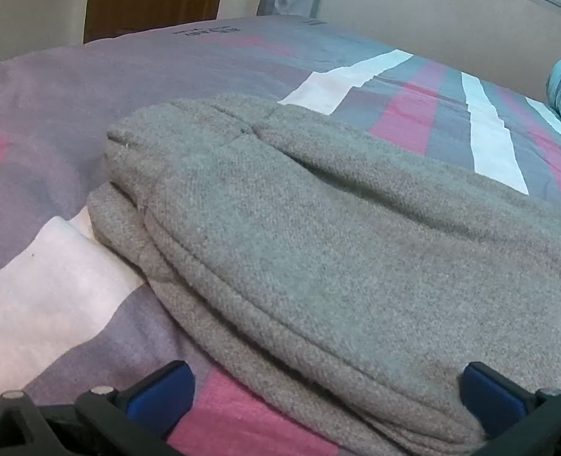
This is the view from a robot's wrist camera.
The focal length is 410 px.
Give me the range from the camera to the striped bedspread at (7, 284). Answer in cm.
13.0
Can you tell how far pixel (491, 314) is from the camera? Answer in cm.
14.6
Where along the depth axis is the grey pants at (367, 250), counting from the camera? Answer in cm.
16.0
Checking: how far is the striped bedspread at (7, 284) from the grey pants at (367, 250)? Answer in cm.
14.2
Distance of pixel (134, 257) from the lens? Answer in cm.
14.8
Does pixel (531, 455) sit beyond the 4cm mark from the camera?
yes
